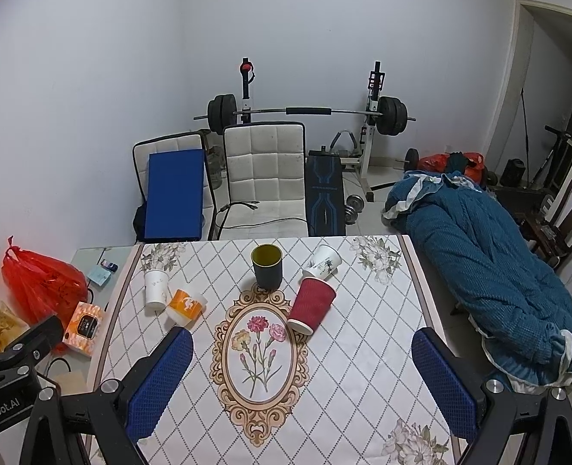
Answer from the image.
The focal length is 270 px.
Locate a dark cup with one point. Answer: 266,266
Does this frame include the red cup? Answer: yes
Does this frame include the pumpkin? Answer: no
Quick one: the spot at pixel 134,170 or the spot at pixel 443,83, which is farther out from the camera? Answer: the spot at pixel 443,83
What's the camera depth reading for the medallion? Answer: 53.0 cm
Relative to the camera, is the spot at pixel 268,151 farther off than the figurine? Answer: no figurine visible
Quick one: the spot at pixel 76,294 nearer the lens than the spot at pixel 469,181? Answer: yes
